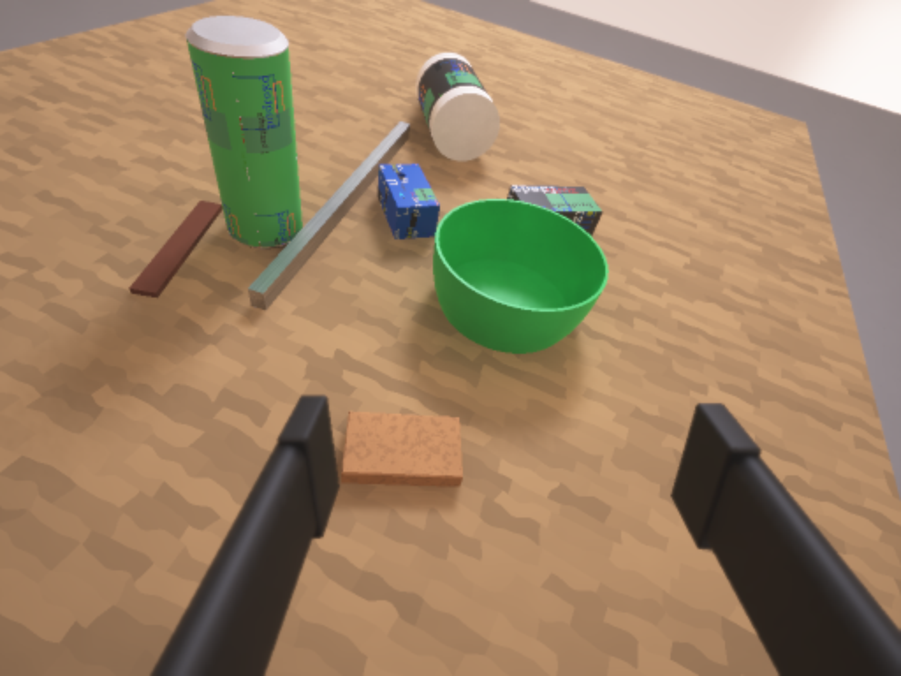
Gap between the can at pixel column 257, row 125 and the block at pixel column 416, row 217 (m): 0.068
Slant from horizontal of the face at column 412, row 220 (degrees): 90
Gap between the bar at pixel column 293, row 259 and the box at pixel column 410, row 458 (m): 0.100
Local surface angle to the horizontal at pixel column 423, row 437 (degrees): 0
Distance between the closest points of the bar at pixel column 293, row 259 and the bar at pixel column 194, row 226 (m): 0.056
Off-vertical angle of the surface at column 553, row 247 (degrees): 10
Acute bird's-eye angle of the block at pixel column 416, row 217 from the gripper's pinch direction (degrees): 70
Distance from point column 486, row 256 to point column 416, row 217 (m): 0.062
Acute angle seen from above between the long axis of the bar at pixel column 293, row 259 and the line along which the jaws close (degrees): 76
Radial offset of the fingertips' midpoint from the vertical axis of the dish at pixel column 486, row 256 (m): 0.209
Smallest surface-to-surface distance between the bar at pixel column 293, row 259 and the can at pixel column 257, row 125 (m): 0.006
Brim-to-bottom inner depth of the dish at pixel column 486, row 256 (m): 0.048
